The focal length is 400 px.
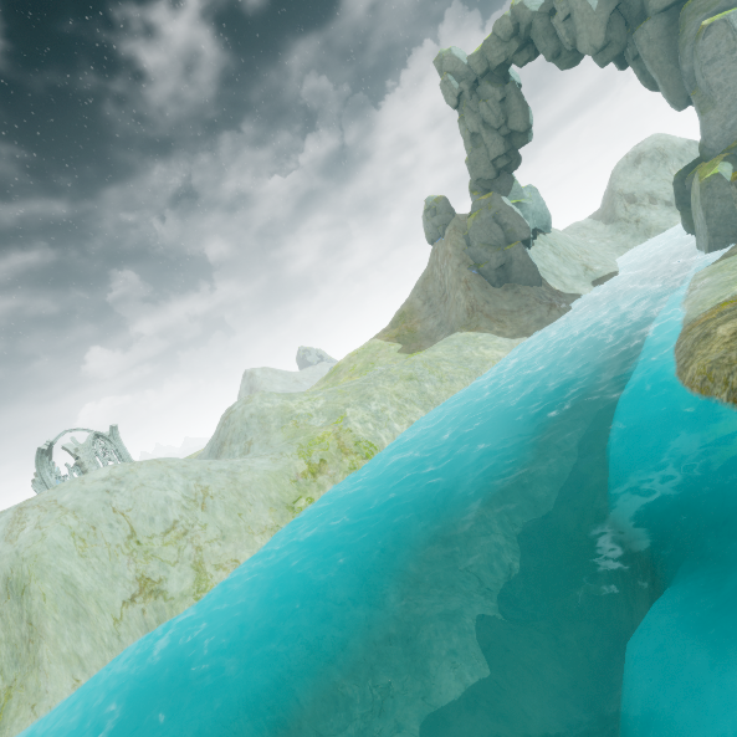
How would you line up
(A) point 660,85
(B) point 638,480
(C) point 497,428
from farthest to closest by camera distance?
(A) point 660,85 > (C) point 497,428 > (B) point 638,480

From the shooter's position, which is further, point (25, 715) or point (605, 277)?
point (605, 277)

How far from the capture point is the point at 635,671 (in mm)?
9215

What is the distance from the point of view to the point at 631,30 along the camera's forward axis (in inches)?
1277

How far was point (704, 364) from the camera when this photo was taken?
13183 mm

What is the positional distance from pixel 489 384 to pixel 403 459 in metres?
9.69

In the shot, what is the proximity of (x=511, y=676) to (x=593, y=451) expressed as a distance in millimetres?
15142

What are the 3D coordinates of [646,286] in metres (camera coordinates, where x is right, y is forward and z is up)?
(28.89, 41.50, 8.55)

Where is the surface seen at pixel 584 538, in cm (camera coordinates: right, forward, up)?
(1097, 2056, -862)

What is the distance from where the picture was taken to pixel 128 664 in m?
18.7

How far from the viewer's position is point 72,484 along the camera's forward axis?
76.6ft

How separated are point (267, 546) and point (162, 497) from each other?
6.97 metres

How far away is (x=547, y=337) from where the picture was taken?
119 feet

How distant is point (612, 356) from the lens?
34348mm

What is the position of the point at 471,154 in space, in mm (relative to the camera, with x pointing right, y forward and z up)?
(11550, 44166, 23980)

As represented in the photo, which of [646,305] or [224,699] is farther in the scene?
[646,305]

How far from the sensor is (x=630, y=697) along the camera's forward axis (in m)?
9.25

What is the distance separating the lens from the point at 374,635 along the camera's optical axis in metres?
17.5

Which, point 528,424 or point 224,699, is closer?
point 224,699

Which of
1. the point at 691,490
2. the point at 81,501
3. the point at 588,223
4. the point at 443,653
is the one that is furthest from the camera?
the point at 588,223

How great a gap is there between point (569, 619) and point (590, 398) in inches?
634

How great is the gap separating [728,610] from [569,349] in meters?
29.3

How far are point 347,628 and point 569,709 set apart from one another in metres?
9.03
